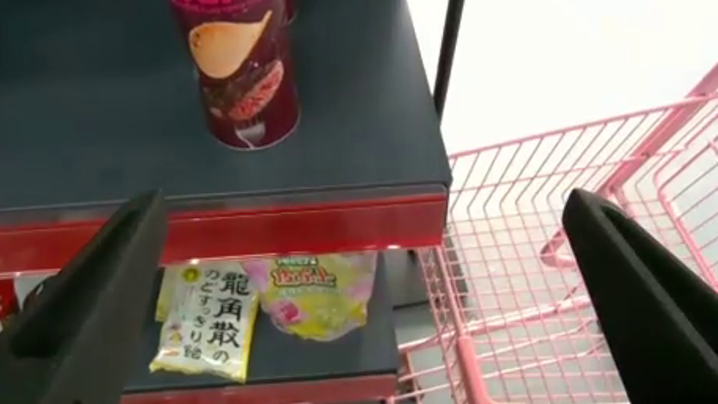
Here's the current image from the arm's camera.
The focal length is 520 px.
Calculate the distance from the surface at column 258, row 156 to the surface at column 624, row 84. Round it. 1.90 meters
which of the surface at column 704, row 362 and the surface at column 205, row 239 does the camera see from farther away the surface at column 205, row 239
From where the camera sits, does the surface at column 258, row 156 lie nearer than the surface at column 622, row 90? Write 1 for yes and 0 for no. 1
Is it more than 0.2 meters from the camera to the surface at column 676, row 343? Write 1 for yes and 0 for no. 0
